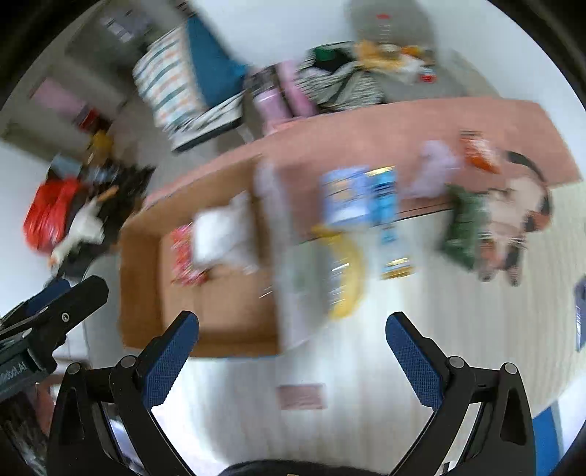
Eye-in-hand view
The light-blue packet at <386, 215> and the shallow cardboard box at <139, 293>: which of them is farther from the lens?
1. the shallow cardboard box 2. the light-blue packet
1
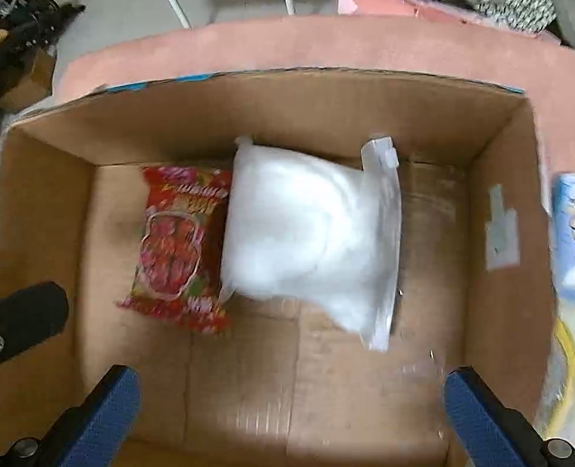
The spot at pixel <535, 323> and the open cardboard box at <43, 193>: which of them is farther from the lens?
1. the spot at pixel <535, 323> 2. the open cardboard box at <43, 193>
2
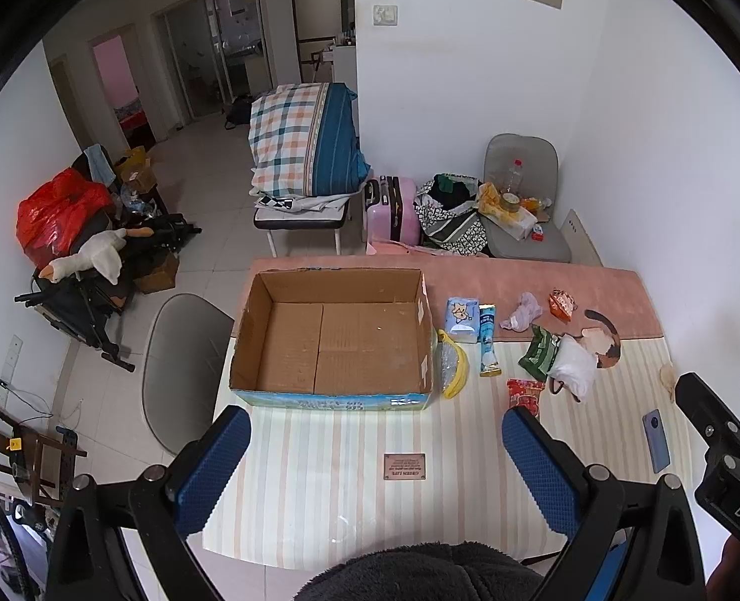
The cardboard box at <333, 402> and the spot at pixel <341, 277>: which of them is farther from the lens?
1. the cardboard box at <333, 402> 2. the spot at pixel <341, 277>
2
